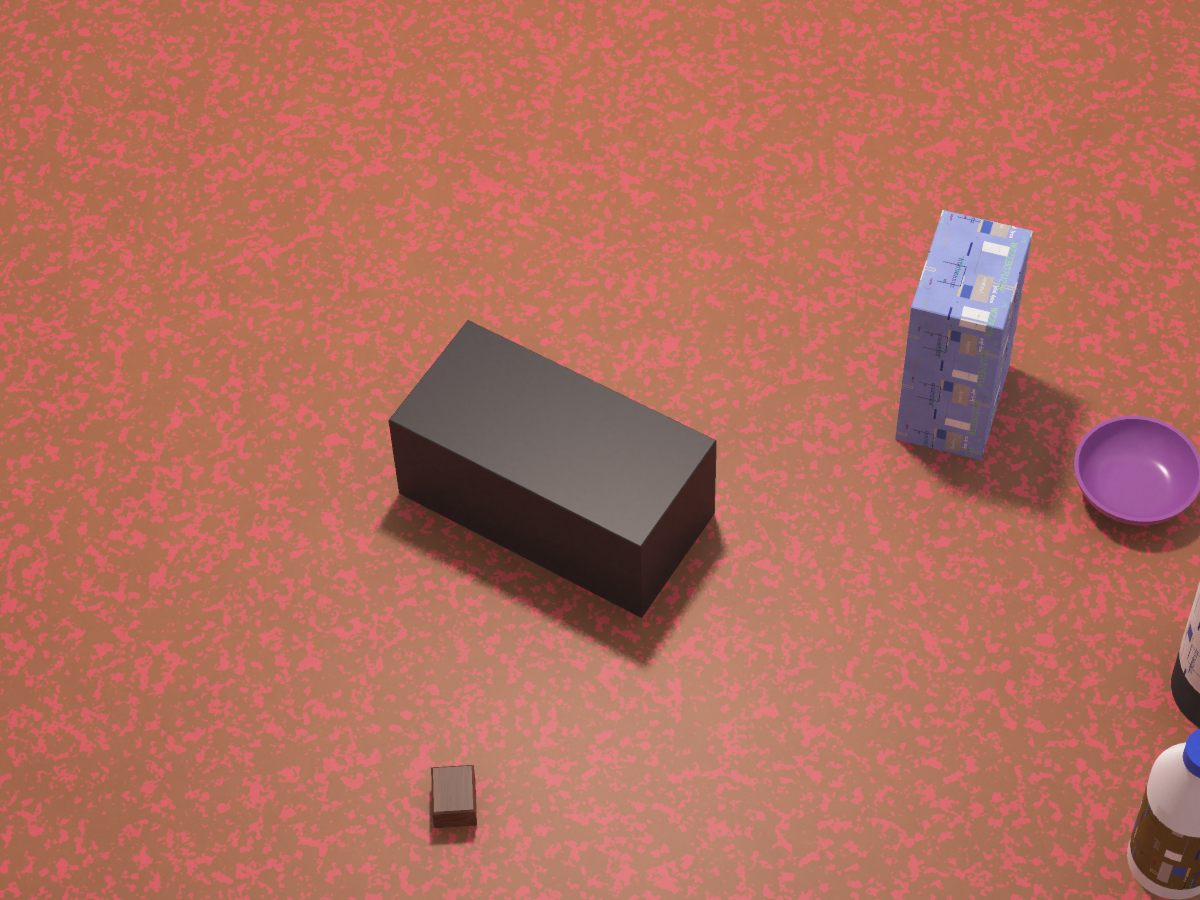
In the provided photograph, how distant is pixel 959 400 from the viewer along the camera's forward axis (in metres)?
2.000

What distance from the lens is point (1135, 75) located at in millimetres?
2263

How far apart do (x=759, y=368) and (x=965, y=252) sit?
216mm

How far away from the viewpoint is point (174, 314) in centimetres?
214.4

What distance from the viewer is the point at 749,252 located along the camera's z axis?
2.167m

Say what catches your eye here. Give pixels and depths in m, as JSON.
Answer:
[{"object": "block", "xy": [453, 796], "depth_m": 1.879}, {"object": "bowl", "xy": [1137, 470], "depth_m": 2.040}]

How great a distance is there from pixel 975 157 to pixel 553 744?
623mm

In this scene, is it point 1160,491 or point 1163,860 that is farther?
point 1160,491

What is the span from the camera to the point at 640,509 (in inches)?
75.58

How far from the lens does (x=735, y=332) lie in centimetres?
212.4

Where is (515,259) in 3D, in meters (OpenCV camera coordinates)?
(-0.066, -0.149, 2.168)

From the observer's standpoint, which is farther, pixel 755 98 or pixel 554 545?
pixel 755 98

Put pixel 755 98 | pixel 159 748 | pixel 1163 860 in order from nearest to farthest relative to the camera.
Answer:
1. pixel 1163 860
2. pixel 159 748
3. pixel 755 98

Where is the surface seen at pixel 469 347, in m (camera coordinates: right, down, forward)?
(-0.094, -0.074, 2.001)

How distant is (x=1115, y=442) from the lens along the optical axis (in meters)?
2.046

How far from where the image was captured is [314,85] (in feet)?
7.463

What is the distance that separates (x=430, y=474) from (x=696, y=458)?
197mm

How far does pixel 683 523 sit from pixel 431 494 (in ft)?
0.621
